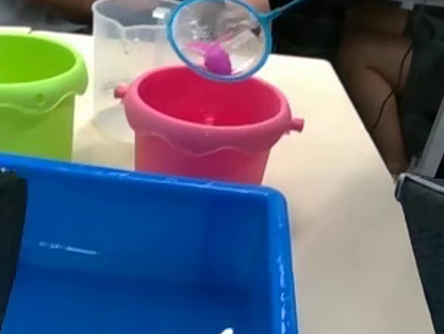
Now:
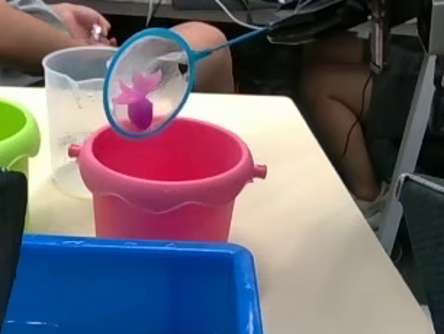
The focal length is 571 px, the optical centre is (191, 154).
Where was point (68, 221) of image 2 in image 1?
[109, 159]
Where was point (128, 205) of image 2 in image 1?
[169, 145]
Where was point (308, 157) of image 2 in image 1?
[342, 119]
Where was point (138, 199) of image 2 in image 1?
[179, 140]
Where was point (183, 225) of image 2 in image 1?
[220, 169]
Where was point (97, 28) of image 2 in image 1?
out of view
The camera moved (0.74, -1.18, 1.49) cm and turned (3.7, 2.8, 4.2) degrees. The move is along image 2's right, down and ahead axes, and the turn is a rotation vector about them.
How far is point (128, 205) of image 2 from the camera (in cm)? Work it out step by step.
Match in image 1: (169, 145)
Lens distortion: small
Corrected for the turn = (169, 145) rotated by (-3.7, -2.8, -4.2) degrees = (142, 185)
Parallax in y = 185 - 205 = -20 px
Pixels from centre = 185 - 154 = 31 px
Depth = (focal length · move down - pixels from centre · move ahead) / parallax = (571 · (-1.18) - 31 · 1.49) / (-20) = (-673.78 - 46.19) / (-20) = -719.97 / (-20) = 36.0 cm
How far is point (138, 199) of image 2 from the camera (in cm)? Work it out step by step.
Match in image 1: (179, 140)
Lens distortion: small
Corrected for the turn = (179, 140) rotated by (-3.7, -2.8, -4.2) degrees = (151, 179)
Parallax in y = 179 - 199 = -20 px
Pixels from centre = 179 - 154 = 25 px
Depth = (focal length · move down - pixels from centre · move ahead) / parallax = (571 · (-1.18) - 25 · 1.49) / (-20) = (-673.78 - 37.25) / (-20) = -711.03 / (-20) = 35.6 cm
